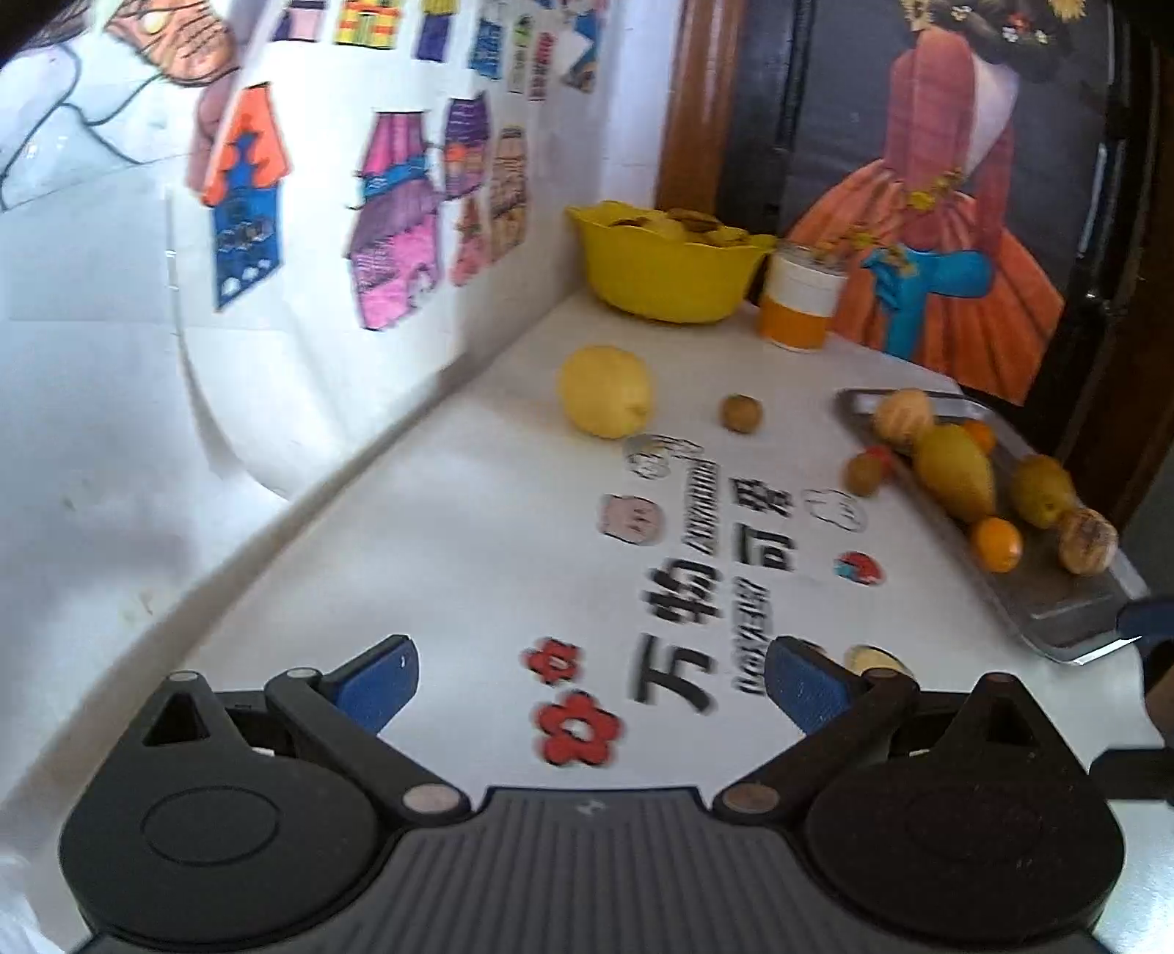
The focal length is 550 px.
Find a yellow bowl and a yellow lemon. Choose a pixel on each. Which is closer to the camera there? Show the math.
Yellow bowl: at (665, 276), depth ≈ 45.8 cm
Yellow lemon: at (604, 391), depth ≈ 30.0 cm
Compare the depths: 30.0 < 45.8
Answer: yellow lemon
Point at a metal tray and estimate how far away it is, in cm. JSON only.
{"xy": [1043, 624], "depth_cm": 23.4}
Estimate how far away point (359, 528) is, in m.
0.225
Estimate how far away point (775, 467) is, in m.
0.331
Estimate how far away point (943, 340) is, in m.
0.784
